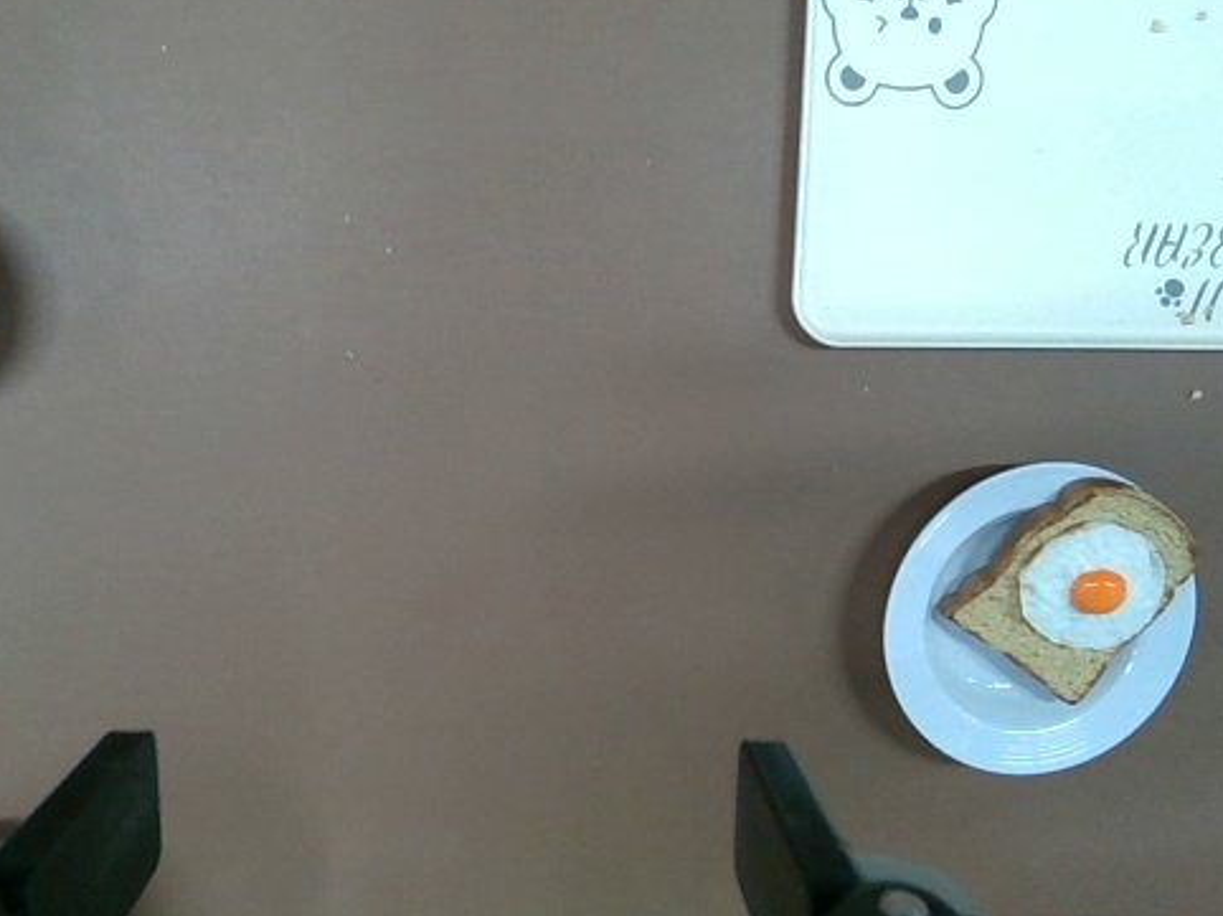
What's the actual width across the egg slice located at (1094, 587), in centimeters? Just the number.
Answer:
8.3
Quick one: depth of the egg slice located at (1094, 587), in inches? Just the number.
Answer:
24.0
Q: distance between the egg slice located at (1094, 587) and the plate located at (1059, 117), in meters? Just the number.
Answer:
0.304
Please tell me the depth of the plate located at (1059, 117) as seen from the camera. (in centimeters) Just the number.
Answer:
63.9
